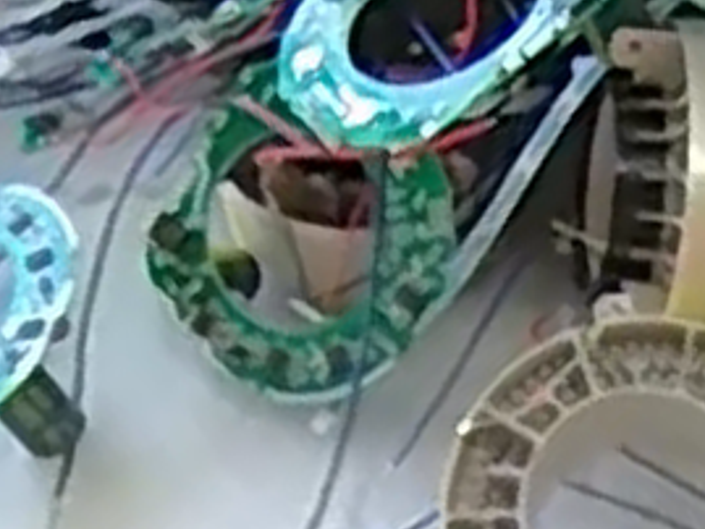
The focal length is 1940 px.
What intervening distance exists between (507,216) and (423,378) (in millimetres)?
36

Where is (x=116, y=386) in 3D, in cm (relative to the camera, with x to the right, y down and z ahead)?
(-4.7, 2.5, 40.4)

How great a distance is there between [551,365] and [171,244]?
0.099m

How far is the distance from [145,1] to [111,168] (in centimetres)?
4.2

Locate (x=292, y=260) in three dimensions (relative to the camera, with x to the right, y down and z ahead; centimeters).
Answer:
(-1.2, -0.1, 40.7)

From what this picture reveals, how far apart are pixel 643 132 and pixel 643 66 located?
0.041 ft

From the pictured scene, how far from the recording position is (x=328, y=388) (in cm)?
38.4

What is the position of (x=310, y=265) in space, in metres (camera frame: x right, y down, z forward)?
(-0.008, 0.000, 0.402)

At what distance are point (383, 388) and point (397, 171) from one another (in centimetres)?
4.4

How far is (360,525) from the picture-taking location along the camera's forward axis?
1.238 ft

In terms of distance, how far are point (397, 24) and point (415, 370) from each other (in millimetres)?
68

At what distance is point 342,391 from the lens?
384 millimetres

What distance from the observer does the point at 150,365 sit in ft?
1.331

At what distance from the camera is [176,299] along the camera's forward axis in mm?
400

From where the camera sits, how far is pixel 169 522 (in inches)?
15.06

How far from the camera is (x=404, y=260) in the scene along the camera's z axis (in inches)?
14.67

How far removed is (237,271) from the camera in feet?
1.346

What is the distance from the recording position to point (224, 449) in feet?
1.283
